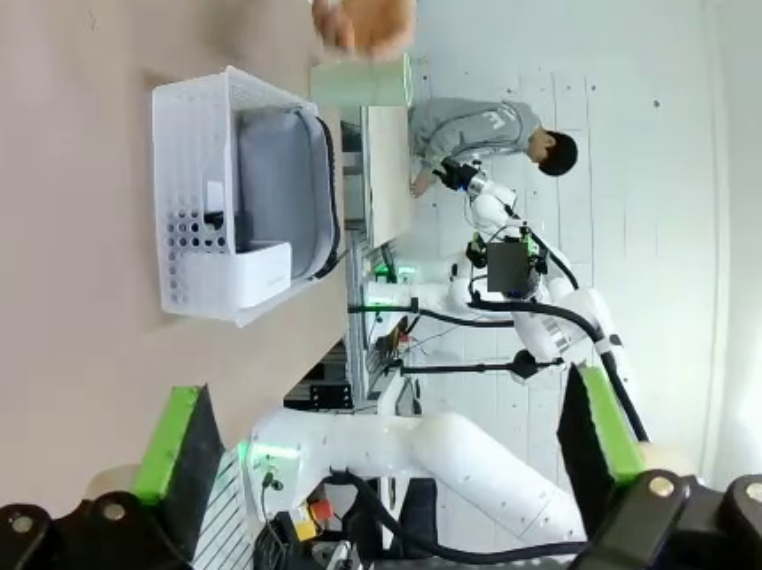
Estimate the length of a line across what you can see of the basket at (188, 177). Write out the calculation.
True span ≈ 21.2 cm
Edge pixels: (233, 68), (233, 321)
Apparent span = 321 − 68 = 253 px
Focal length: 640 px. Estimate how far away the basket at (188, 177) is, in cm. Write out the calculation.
Distance from the camera = focal length × true span / apparent span = 640 × 21.2 / 253 = 53.6 cm
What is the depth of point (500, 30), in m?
4.011
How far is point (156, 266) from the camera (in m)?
0.534
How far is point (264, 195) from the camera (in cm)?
70.9
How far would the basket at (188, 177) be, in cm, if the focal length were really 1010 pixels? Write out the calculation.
Distance from the camera = focal length × true span / apparent span = 1010 × 21.2 / 253 = 84.6 cm
